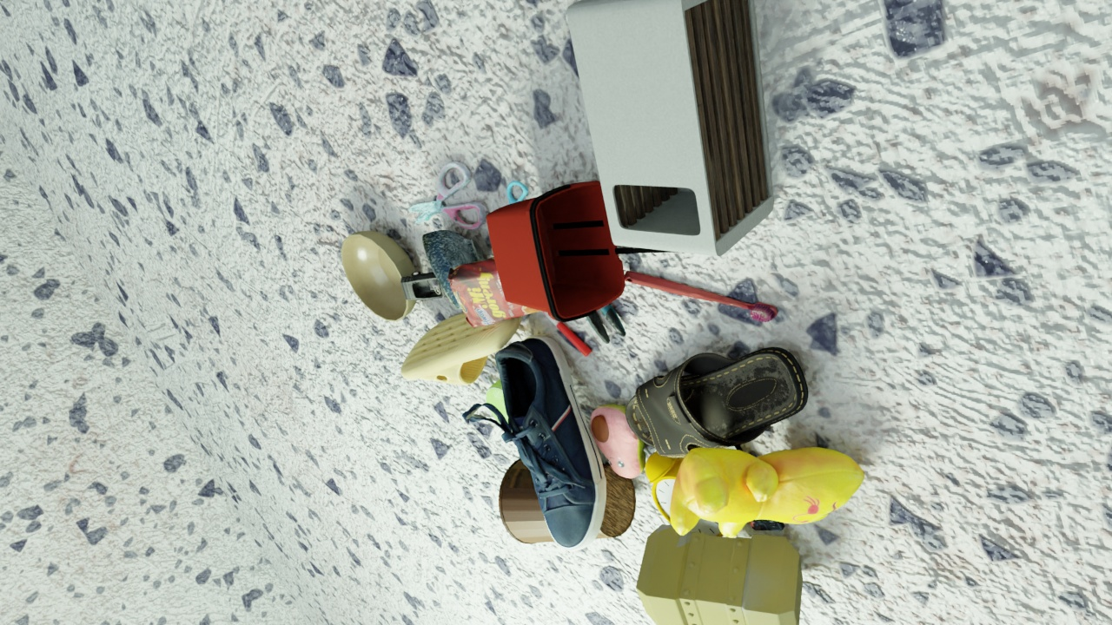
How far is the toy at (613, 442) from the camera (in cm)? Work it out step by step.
Edge pixels: (600, 406), (636, 477)
True size across the line of sight ≈ 10.8 cm
Size in the image = √((636 - 600)² + (477 - 406)²) = 80 px
Focal length ≈ 800 px
Depth = focal length × true size / size in the image = 800 × 10.8 / 80 = 108.0 cm
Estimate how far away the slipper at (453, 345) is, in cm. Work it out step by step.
Edge pixels: (401, 373), (519, 319)
True size across the line of sight ≈ 19.2 cm
Size in the image = √((519 - 401)² + (373 - 319)²) = 130 px
Depth = focal length × true size / size in the image = 800 × 19.2 / 130 = 118.2 cm
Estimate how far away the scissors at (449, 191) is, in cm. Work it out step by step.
Edge pixels: (409, 208), (486, 208)
True size across the line of sight ≈ 10.7 cm
Size in the image = 486 - 409 = 77 px
Depth = focal length × true size / size in the image = 800 × 10.7 / 77 = 111.2 cm
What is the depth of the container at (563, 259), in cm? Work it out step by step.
Edge pixels: (543, 193), (578, 319)
True size across the line of sight ≈ 14.6 cm
Size in the image = √((578 - 543)² + (319 - 193)²) = 131 px
Depth = focal length × true size / size in the image = 800 × 14.6 / 131 = 89.2 cm
